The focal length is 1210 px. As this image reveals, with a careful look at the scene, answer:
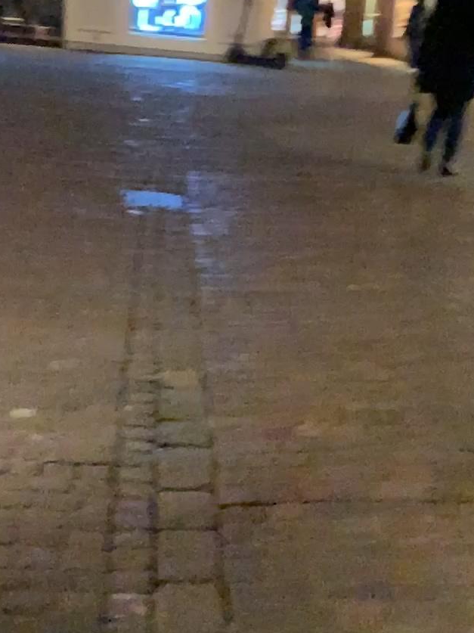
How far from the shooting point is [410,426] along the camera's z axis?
3.71 meters

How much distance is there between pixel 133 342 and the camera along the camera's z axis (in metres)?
4.40

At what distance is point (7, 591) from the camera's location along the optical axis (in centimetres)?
257

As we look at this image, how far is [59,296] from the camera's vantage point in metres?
4.89

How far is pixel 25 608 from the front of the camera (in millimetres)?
2514

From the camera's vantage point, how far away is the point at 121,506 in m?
3.04

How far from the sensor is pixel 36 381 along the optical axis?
3.89m

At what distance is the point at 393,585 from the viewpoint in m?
2.70
